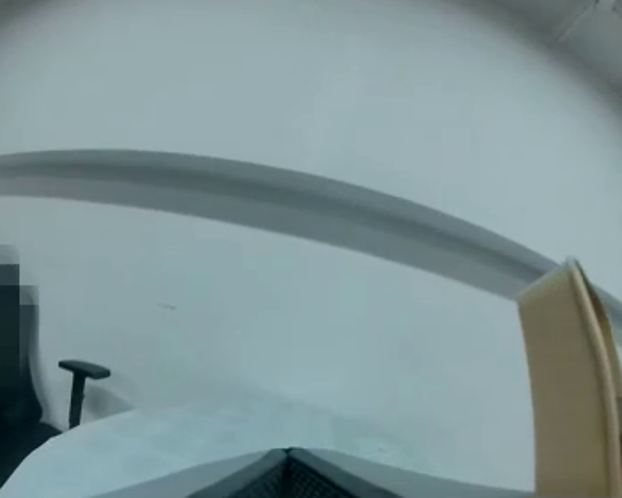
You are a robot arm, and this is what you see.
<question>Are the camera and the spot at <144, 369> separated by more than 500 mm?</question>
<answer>yes</answer>
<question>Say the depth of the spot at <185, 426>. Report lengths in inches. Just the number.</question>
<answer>18.7</answer>
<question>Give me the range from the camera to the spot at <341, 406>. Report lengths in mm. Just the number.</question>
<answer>831</answer>
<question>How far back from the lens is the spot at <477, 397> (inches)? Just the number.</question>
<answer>35.6</answer>
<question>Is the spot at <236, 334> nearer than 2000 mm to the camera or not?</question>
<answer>yes</answer>
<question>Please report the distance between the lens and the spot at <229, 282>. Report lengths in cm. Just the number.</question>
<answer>90.9</answer>
